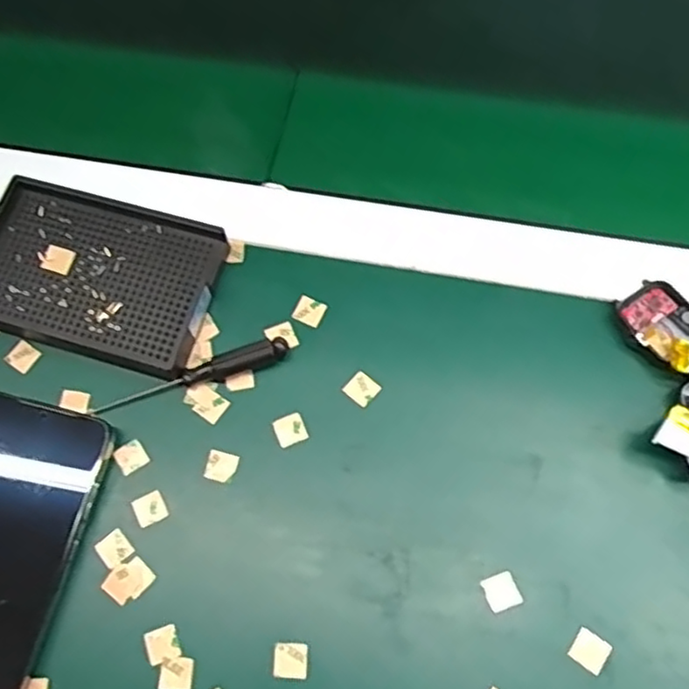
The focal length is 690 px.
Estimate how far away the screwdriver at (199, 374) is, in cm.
38.3
